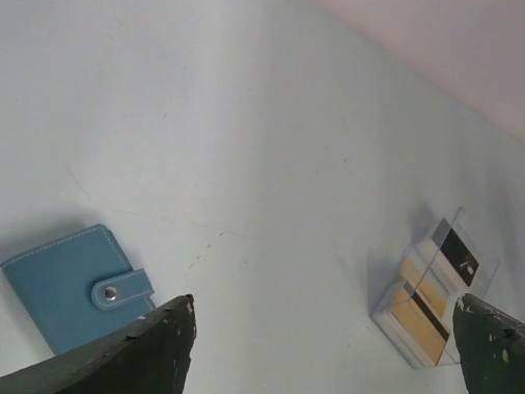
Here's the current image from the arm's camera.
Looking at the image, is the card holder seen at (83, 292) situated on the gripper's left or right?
Left
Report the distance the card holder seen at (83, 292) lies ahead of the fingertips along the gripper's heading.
Approx. 0.095 metres
